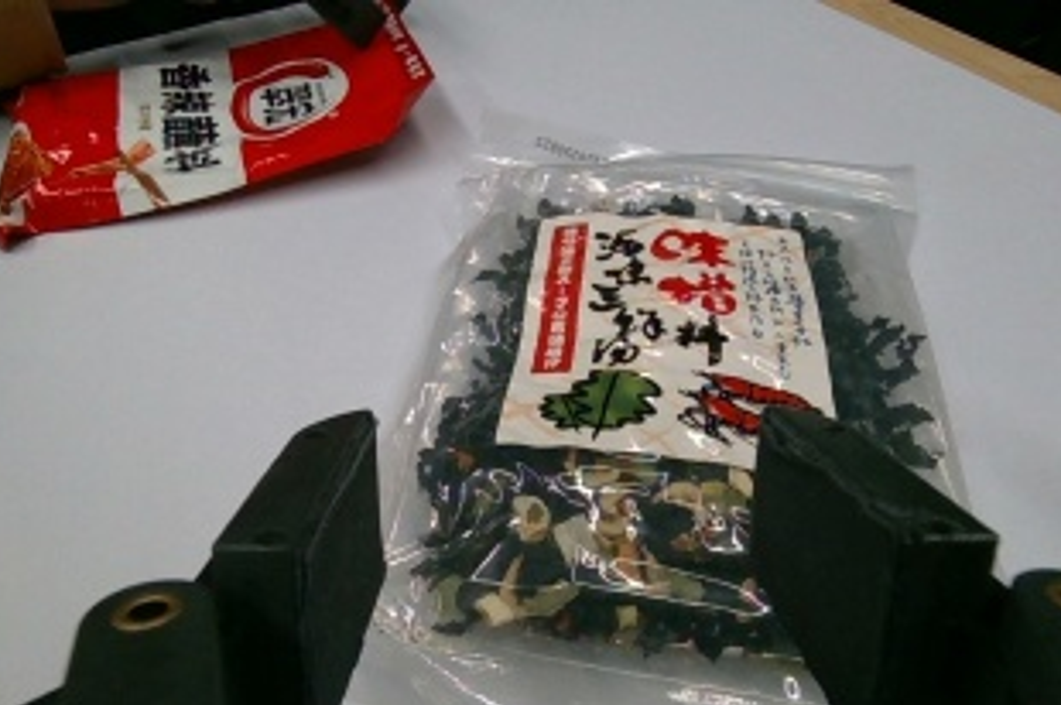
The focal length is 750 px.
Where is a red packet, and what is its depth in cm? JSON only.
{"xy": [142, 138], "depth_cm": 36.9}
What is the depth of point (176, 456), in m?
0.253
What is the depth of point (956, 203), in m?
0.320
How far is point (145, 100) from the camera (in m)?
0.391
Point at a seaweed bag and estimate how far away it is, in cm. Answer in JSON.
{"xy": [679, 296], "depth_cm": 25.7}
